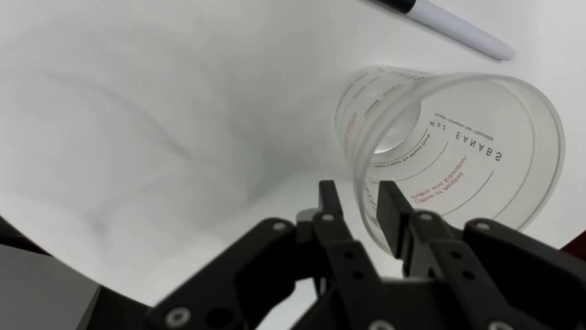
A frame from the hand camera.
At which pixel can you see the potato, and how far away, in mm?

no potato in view

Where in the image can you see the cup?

column 472, row 142

